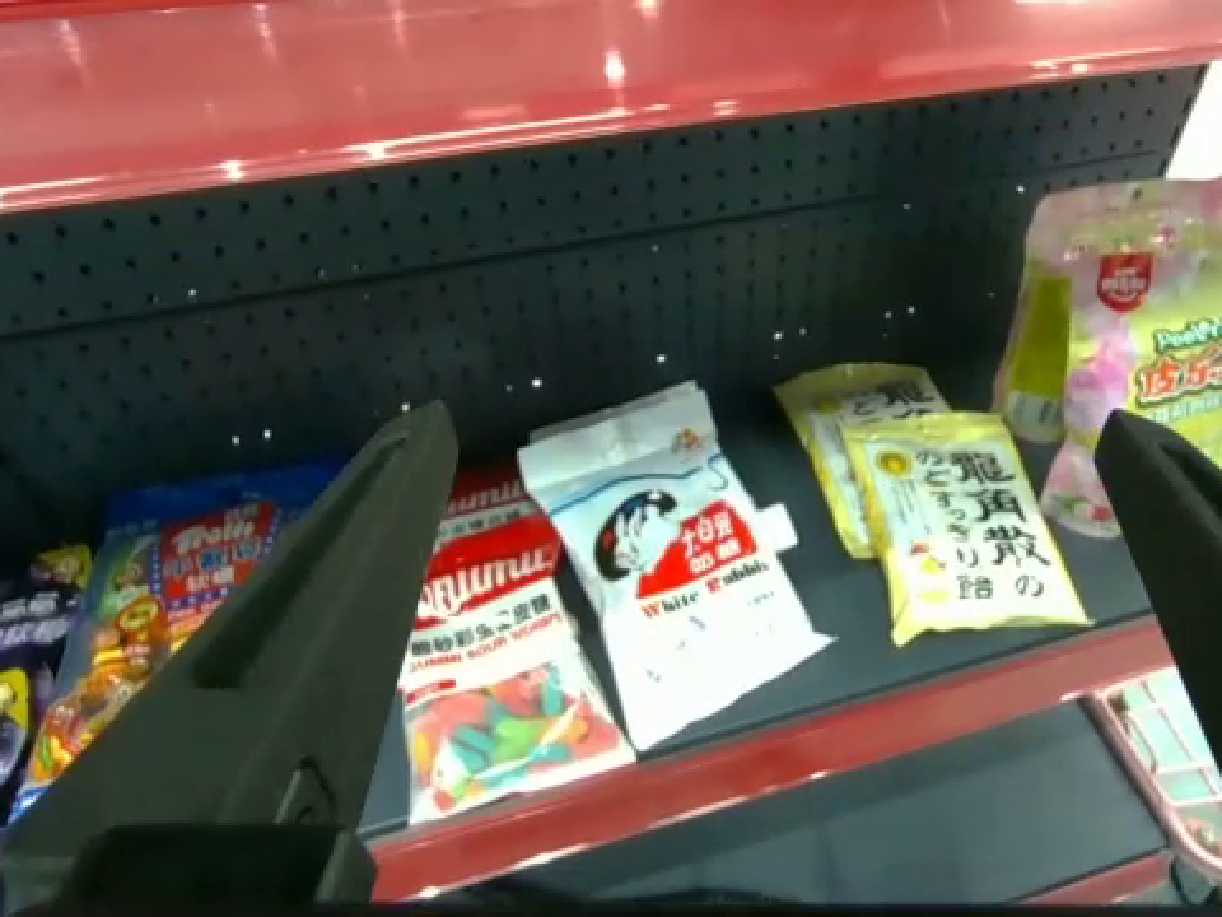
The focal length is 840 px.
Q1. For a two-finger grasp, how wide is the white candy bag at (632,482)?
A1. 12.4 cm

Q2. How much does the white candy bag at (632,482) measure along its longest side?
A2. 21.4 cm

